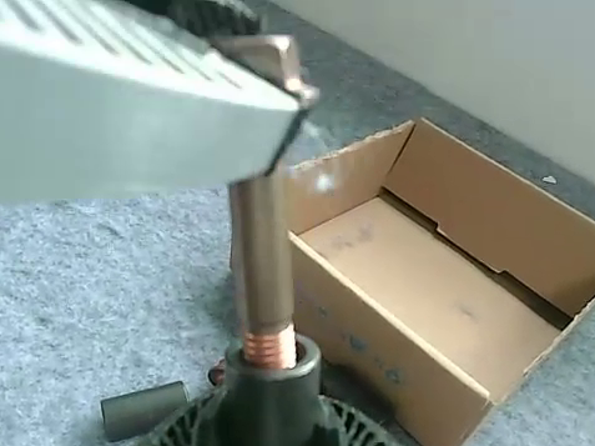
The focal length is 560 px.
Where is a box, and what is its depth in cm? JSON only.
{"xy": [445, 274], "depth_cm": 33.8}
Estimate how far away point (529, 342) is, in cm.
31.0
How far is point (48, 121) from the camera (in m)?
0.053
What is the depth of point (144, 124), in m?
0.060
